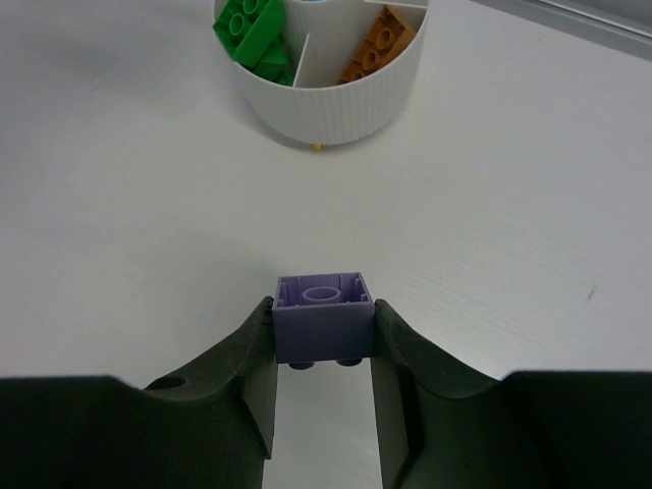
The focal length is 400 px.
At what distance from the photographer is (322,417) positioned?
0.285 m

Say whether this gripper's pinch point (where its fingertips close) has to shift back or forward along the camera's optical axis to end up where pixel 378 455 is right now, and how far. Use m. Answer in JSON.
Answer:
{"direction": "forward", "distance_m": 0.127}

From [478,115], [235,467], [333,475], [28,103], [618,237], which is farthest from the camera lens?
[28,103]

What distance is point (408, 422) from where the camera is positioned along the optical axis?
77 millimetres

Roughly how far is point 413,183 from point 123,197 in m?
0.247

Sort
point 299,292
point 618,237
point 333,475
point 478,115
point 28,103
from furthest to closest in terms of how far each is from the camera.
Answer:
point 28,103 > point 478,115 > point 618,237 > point 333,475 > point 299,292

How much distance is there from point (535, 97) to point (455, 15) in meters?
0.108

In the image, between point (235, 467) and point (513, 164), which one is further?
point (513, 164)

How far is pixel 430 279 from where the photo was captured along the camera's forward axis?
0.305 metres

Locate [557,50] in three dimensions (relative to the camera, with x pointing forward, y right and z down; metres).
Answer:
(0.349, 0.200, -0.174)

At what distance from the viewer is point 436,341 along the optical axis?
0.293 m

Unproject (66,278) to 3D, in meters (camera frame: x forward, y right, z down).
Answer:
(0.329, -0.220, 0.026)

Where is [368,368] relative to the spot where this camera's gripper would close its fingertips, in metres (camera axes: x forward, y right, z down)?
(0.143, 0.029, 0.065)

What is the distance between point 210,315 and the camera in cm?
31.1

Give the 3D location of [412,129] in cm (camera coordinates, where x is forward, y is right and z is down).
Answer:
(33.9, 6.9, -10.0)

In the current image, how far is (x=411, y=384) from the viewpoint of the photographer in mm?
75

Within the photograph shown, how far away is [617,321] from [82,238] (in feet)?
1.400

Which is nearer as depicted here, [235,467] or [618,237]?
[235,467]

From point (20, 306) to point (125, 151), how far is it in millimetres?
156

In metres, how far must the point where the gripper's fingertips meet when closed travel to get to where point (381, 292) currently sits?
0.162

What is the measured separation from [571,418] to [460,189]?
307mm

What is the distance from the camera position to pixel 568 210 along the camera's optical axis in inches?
12.23

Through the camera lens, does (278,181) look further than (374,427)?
Yes

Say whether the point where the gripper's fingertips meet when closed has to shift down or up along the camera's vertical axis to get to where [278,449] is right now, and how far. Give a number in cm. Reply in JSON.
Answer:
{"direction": "down", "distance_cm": 12.0}

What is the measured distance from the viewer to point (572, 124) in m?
0.329

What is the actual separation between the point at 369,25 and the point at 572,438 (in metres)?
0.289

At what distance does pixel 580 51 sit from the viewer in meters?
0.347
